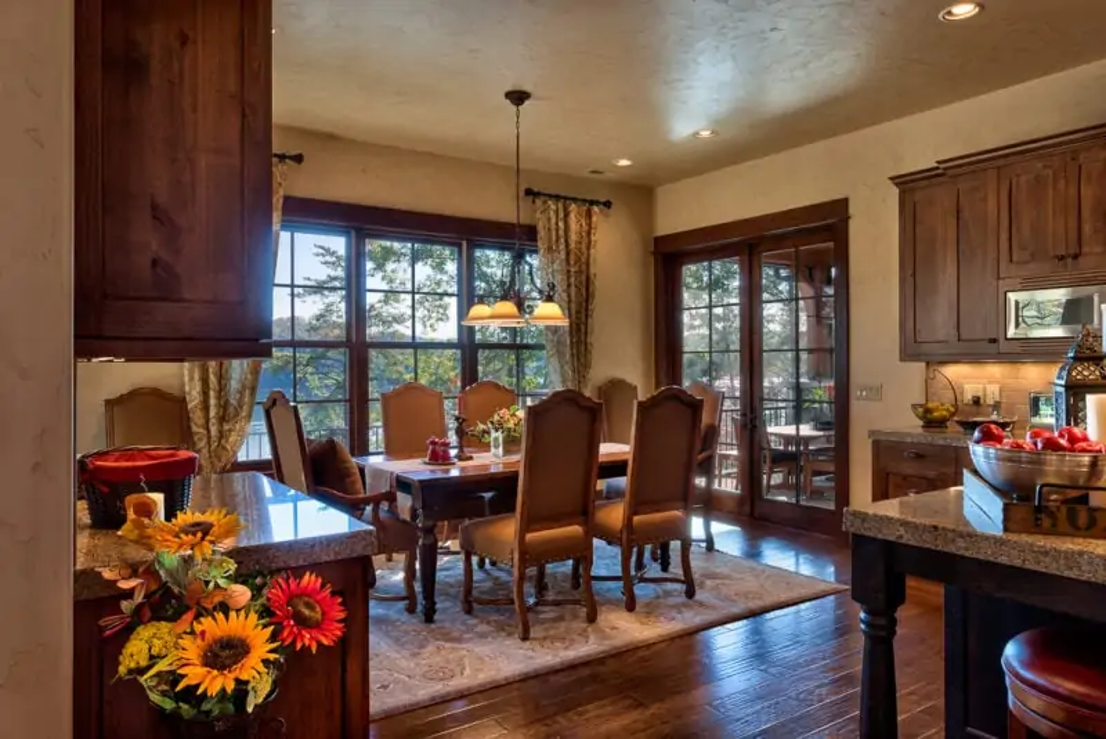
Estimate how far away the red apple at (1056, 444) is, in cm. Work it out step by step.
Edges: (1037, 443), (1071, 446)
True size ≈ 6.7 cm
Size in the image = sqrt((1071 - 1037)^2 + (446 - 443)^2) = 34 px
Focal length ≈ 770 px
Depth = focal length * true size / size in the image = 770 * 6.7 / 34 = 151.7 cm
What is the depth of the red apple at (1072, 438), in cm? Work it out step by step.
Edges: (1054, 437), (1090, 437)
True size ≈ 7.2 cm
Size in the image = 1090 - 1054 = 36 px
Depth = focal length * true size / size in the image = 770 * 7.2 / 36 = 154.0 cm
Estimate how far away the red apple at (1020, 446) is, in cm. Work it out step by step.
Edges: (1002, 443), (1038, 448)
True size ≈ 7.6 cm
Size in the image = sqrt((1038 - 1002)^2 + (448 - 443)^2) = 36 px
Depth = focal length * true size / size in the image = 770 * 7.6 / 36 = 162.6 cm
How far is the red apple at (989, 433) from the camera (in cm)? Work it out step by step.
Edges: (973, 434), (1006, 437)
True size ≈ 7.5 cm
Size in the image = sqrt((1006 - 973)^2 + (437 - 434)^2) = 33 px
Depth = focal length * true size / size in the image = 770 * 7.5 / 33 = 175.0 cm
